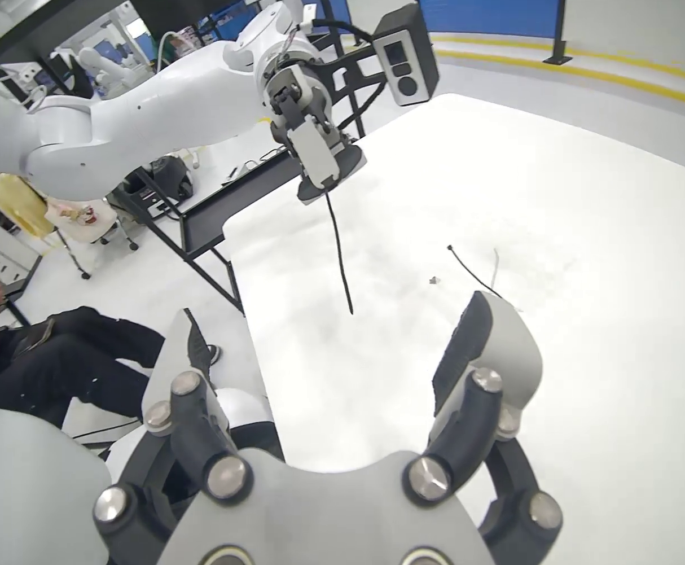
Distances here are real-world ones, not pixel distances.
If I drew a straight line from the spot at pixel <535, 191> to the spot at pixel <573, 475>, how long would it be? Round it. Use a full sentence.
Answer: The segment joining the spot at pixel <535, 191> and the spot at pixel <573, 475> has a length of 32 cm.
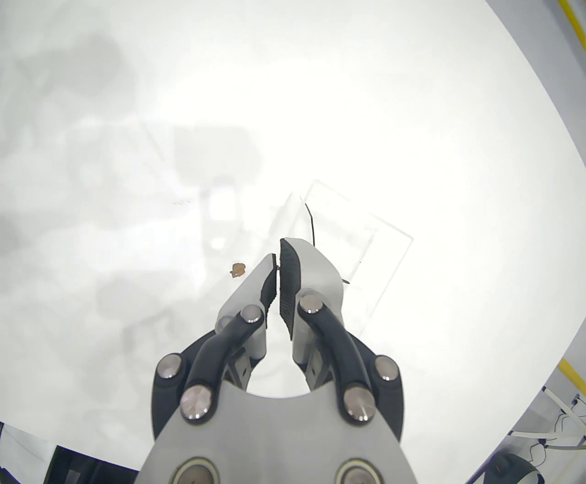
If I drew a straight line from the spot at pixel <412, 257> to the spot at pixel <357, 152>, how long would it be? Round it. Use a full sentence.
Answer: The segment joining the spot at pixel <412, 257> and the spot at pixel <357, 152> has a length of 12 cm.
